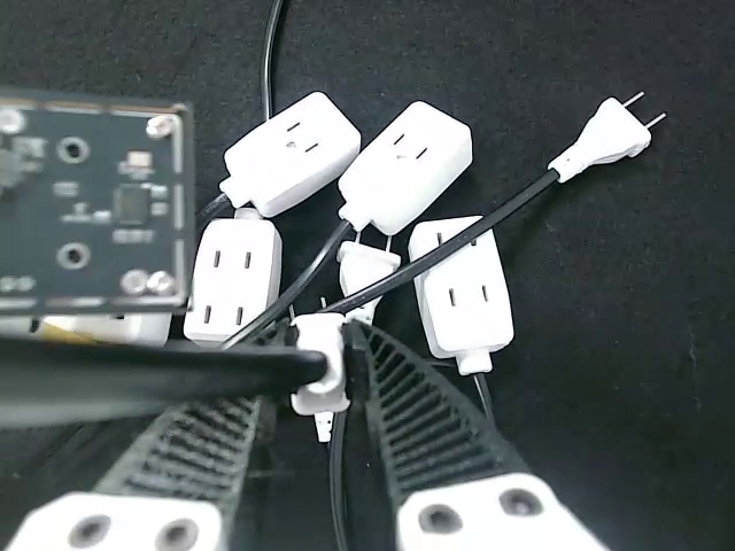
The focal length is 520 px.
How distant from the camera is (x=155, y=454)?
3.40 inches

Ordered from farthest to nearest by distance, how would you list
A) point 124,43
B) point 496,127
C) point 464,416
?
point 124,43, point 496,127, point 464,416

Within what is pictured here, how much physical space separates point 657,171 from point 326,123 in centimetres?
13.2

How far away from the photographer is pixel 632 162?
0.686ft

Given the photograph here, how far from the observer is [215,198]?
0.732ft

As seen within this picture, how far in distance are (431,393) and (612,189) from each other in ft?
0.48

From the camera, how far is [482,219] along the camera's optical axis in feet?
0.63

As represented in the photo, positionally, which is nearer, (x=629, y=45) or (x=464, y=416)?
(x=464, y=416)

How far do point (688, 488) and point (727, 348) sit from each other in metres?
0.05

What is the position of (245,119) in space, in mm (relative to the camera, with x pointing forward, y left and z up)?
(232, 51, 66)

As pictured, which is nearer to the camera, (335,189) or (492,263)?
(492,263)

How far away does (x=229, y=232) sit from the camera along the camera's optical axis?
7.76 inches

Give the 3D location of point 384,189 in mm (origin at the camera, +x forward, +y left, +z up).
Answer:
(197, -9, 29)

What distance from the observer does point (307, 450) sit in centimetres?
19.4

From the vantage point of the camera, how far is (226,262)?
19.3 cm

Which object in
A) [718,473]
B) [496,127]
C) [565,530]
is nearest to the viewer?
[565,530]

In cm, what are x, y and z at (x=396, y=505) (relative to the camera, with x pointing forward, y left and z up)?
(7.9, -0.5, -3.6)

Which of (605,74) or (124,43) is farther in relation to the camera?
(124,43)

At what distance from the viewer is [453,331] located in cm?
18.0

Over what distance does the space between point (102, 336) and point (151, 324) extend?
0.64 inches

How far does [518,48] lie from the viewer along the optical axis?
0.23 metres

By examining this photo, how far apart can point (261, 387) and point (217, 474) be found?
0.02 meters

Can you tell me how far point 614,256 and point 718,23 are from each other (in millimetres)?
116
